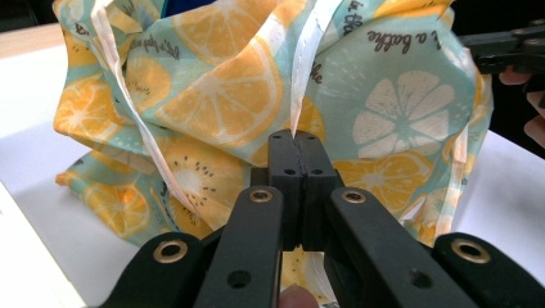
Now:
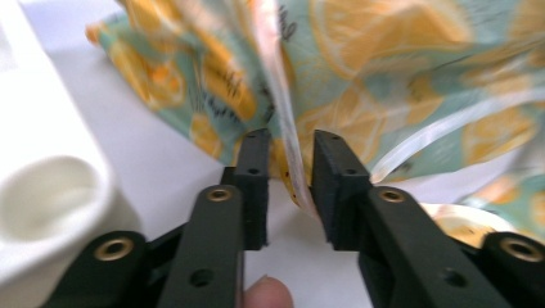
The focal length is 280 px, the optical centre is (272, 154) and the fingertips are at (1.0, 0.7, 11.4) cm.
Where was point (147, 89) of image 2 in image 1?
[121, 218]
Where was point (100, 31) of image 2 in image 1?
[71, 177]
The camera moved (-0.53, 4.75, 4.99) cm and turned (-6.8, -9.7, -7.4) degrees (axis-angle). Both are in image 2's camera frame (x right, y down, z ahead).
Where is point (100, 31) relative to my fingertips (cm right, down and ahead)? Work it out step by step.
Same point in image 1: (71, 177)
Lens distortion: small
Without the rotation = (71, 177) rotated by (6.8, 9.7, 7.4) degrees = (136, 122)
Shift in y = 122 - 31 = 91 px
Pixels from centre = 122 - 154 = -32 px
Depth = (focal length × move down - pixels from centre × move ahead) / shift = (280 × 4.75 - (-32) × 4.99) / 91 = (1330 - (-159.68)) / 91 = 1489.68 / 91 = 16.4 cm
Right of the camera ≈ -10.2 cm
Down from the camera ≈ -7.3 cm
Offset = (right, down, depth) - fingertips = (-10.2, -7.3, 16.4) - (1.0, 0.7, 11.4) = (-11.2, -8.0, 5.0) cm
Would closing now pinch that exact spot? no
